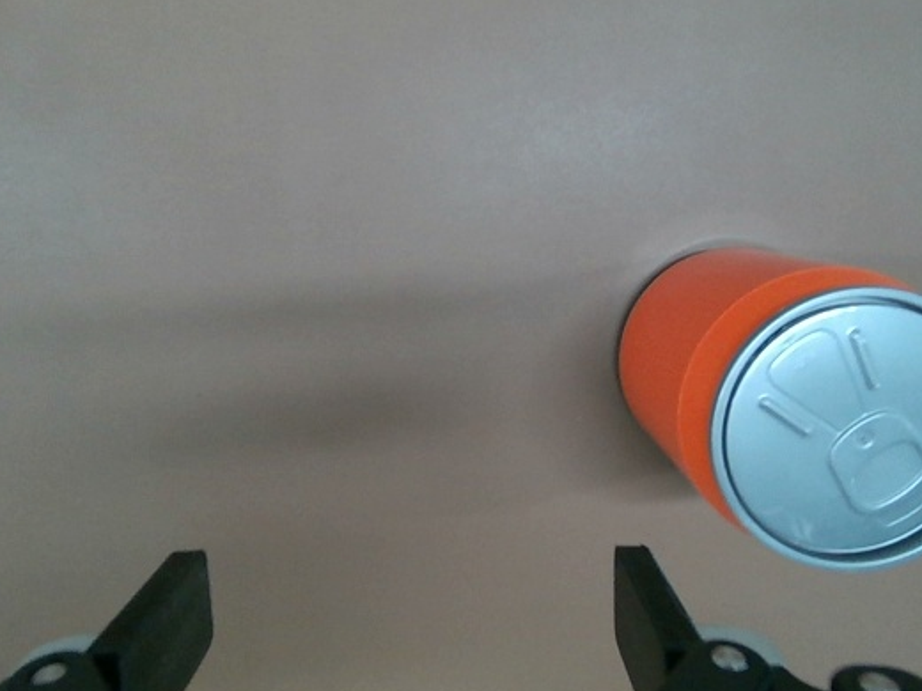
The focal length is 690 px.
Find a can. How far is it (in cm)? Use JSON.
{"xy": [827, 401], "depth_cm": 38.0}
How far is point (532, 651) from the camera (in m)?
0.63
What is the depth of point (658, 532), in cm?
60.8
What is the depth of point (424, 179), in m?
0.56
